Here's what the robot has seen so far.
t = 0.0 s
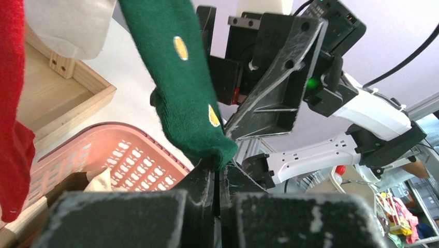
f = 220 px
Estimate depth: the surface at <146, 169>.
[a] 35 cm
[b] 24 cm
a
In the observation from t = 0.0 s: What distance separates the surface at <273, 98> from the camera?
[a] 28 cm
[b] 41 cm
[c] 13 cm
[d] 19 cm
d
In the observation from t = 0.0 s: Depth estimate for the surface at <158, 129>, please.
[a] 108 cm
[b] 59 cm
b
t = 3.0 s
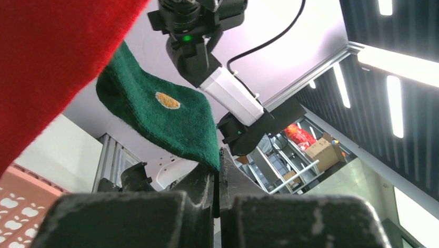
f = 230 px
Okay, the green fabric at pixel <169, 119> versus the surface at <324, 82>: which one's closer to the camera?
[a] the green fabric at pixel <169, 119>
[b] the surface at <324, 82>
a
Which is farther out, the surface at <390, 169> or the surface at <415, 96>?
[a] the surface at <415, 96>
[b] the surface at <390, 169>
b
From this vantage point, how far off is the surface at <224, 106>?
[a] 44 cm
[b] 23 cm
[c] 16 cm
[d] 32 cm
a
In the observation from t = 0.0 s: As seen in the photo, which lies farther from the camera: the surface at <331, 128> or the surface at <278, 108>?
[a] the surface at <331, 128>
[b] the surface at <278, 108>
a
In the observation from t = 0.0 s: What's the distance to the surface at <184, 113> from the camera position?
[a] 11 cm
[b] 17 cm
a
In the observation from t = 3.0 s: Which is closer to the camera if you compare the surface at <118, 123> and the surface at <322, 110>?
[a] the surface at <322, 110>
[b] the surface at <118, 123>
b
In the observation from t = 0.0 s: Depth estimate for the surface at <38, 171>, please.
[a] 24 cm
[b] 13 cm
a
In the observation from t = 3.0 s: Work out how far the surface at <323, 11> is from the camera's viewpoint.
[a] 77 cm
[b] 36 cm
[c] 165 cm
a
